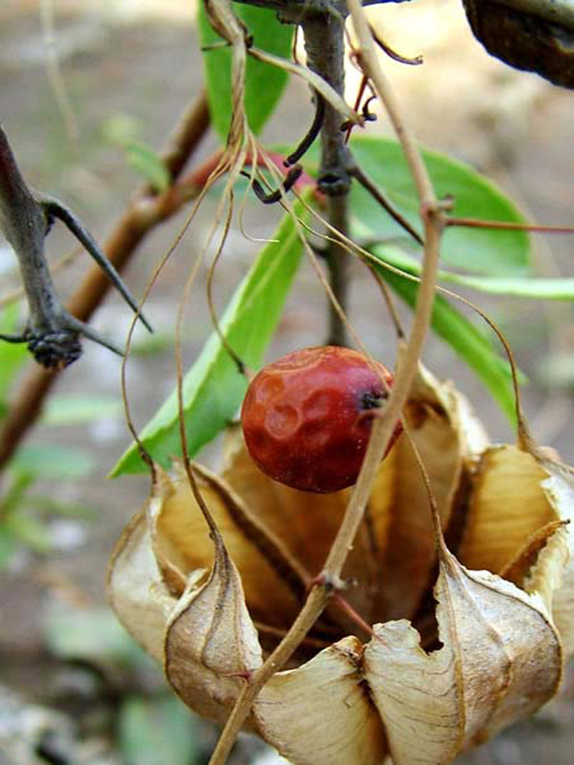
Looking at the red fruit, how wide is it (cm)? Answer in a sentence. Answer: The width across the red fruit works out to 1.2 centimetres.
What is the direct line distance between the plant stem at 333,156 and the narrow green leaf at 217,363 (cm)? Answer in a sentence. Answer: Measured point to point, the plant stem at 333,156 and the narrow green leaf at 217,363 are 2.2 centimetres apart.
At what distance from the camera does the plant stem at 333,156 appear (cm)? Answer in a sentence. Answer: The camera sees the plant stem at 333,156 at a depth of 14.4 centimetres.
